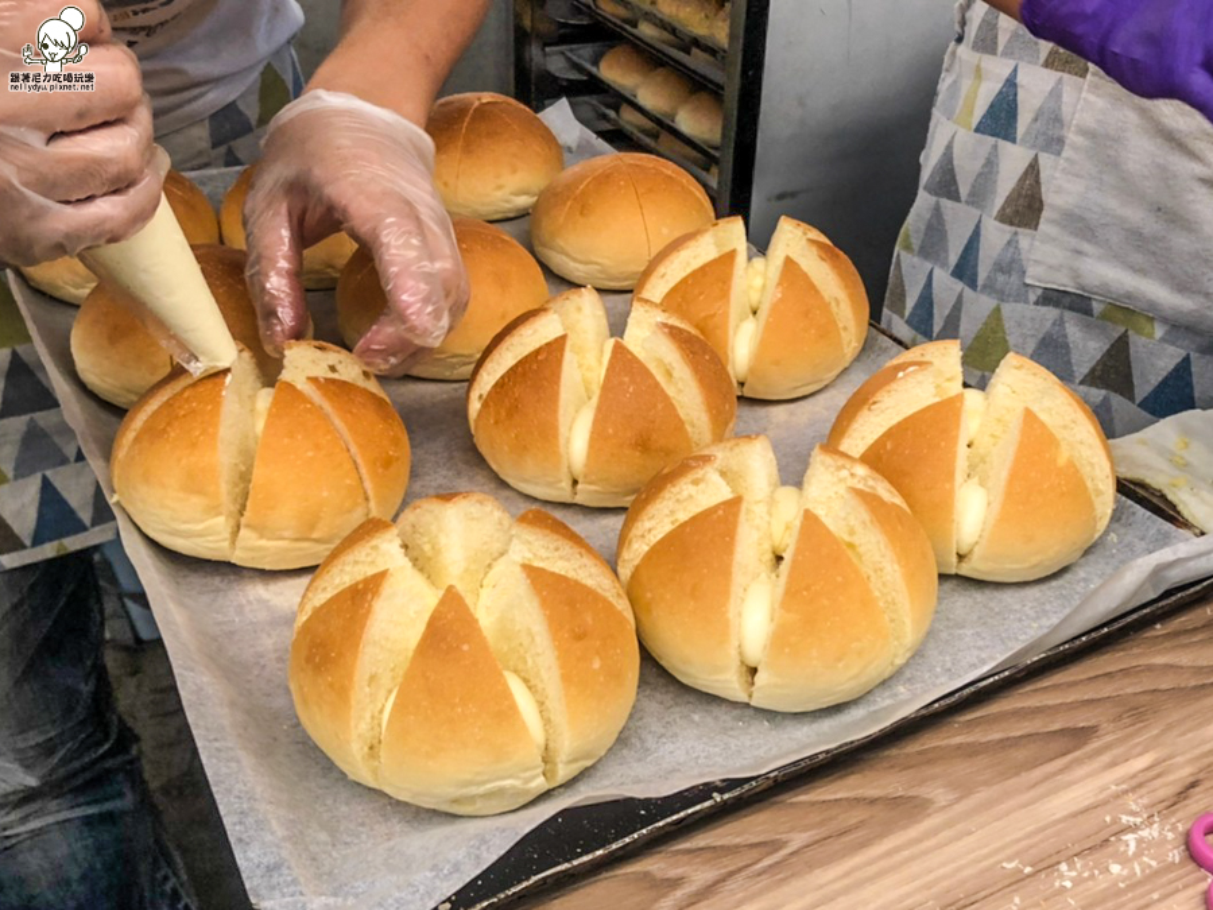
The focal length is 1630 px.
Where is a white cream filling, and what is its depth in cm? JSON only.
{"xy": [756, 620], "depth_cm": 61.3}
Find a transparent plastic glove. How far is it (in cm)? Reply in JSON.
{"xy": [363, 202], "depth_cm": 70.8}
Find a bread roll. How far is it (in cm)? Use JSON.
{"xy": [464, 655], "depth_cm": 56.9}
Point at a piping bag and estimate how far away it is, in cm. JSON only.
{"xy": [169, 289], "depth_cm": 63.9}
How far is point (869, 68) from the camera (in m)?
1.06
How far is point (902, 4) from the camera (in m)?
1.03
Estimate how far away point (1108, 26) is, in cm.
65.9
